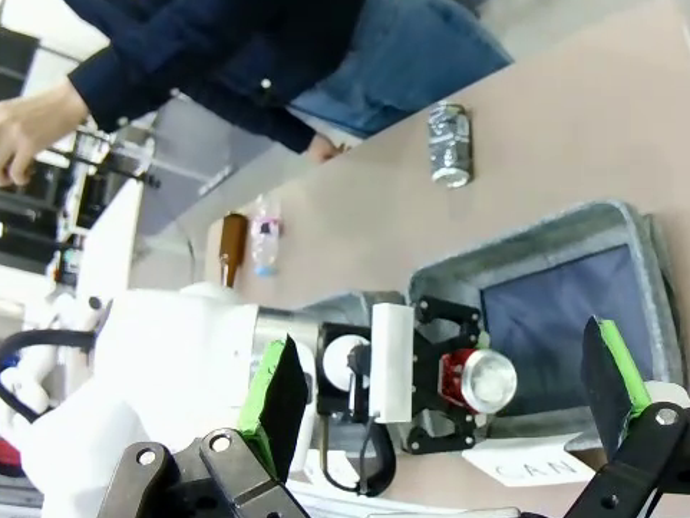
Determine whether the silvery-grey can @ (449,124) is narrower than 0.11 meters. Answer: Yes
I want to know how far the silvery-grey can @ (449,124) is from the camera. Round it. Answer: 73 centimeters
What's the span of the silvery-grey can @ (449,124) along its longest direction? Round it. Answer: 12 centimeters
